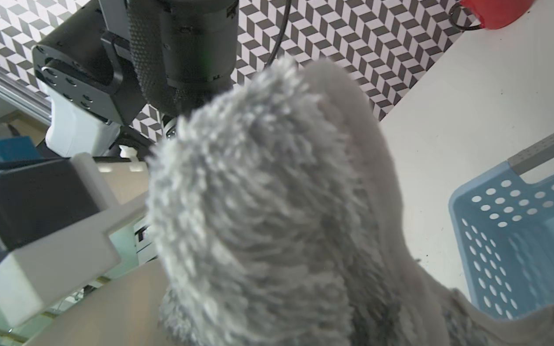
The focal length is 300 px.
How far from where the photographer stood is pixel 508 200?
0.29m

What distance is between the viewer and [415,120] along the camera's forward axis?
54.9cm

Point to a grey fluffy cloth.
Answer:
(287,224)

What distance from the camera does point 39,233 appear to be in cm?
10.9

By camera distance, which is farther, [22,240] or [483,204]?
[483,204]

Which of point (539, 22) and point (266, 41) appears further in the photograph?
point (266, 41)

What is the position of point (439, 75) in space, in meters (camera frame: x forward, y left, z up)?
(0.556, -0.319, 0.179)

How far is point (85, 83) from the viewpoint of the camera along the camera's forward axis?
202 mm

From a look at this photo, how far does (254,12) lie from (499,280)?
1.912 ft

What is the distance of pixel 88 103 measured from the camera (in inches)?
8.85

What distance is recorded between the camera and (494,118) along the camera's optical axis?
0.40m

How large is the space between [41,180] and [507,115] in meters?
0.49

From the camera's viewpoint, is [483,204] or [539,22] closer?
[483,204]

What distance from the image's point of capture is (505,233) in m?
0.30

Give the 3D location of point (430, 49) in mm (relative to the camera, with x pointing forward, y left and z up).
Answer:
(628, -342, 256)

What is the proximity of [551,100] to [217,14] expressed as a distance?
0.41 meters

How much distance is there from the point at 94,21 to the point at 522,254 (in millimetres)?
418

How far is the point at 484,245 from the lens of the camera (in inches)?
11.01
